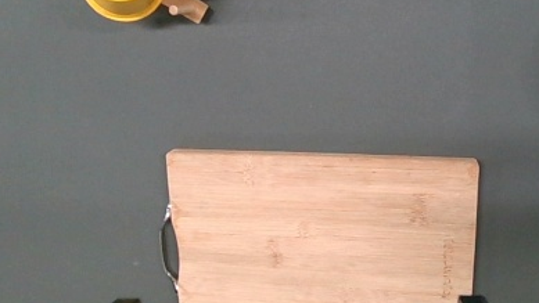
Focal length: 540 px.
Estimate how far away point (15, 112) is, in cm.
60.8
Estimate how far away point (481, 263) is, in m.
0.570
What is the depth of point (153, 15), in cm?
56.0
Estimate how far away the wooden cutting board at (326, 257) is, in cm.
59.3
